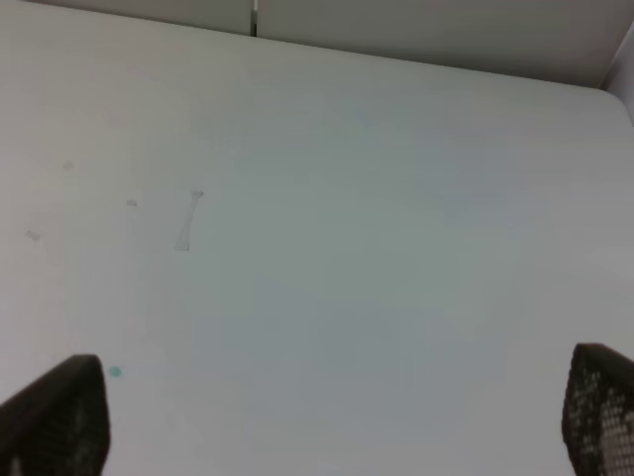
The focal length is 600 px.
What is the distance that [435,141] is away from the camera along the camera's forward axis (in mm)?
595

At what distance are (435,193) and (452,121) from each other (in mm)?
112

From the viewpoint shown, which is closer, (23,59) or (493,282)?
(493,282)

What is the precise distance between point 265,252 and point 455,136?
9.71 inches

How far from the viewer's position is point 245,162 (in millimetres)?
539

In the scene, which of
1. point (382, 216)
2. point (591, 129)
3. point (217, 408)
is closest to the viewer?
point (217, 408)

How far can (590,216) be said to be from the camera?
0.555 m

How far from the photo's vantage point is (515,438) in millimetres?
403

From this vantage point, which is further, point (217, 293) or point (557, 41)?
point (557, 41)

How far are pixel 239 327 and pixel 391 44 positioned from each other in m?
0.391

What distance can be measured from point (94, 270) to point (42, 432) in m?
0.354

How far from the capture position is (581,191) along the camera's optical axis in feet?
1.891

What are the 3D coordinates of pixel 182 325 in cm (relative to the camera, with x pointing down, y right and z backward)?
(6.2, -9.6, -42.4)

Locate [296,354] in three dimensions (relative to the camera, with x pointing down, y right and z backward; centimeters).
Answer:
(8.2, -1.6, -42.1)

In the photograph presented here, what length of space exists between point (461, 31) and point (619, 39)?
17.0 cm

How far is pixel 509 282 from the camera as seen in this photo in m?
0.491

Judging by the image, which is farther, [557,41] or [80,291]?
[557,41]

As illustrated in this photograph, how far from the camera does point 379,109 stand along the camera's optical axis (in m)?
0.615

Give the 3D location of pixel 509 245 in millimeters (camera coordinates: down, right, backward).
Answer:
(7, 163, -518)

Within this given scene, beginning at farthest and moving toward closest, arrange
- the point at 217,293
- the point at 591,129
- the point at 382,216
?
1. the point at 591,129
2. the point at 382,216
3. the point at 217,293

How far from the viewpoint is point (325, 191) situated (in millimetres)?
529

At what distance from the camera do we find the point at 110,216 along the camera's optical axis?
46.8 centimetres

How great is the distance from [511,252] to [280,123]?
0.799 ft
